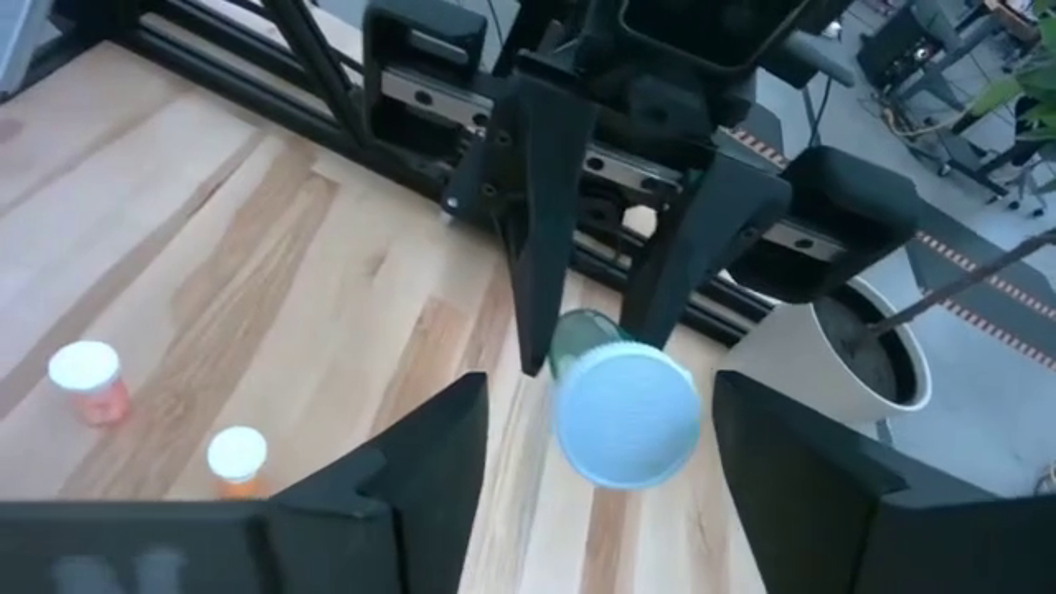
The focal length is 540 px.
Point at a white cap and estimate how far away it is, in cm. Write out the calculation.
Position in the image: (629, 406)
Opposite edges: (553, 414), (702, 414)
Size in pixels = 702 - 553 = 149 px
Real size: about 2.7 cm
Distance = focal length * real size / size in pixels = 540 * 2.7 / 149 = 9.8 cm
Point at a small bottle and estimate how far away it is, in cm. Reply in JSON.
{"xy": [86, 363], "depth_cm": 25.7}
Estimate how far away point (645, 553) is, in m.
0.404
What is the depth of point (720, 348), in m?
0.563
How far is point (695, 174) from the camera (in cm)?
17.8
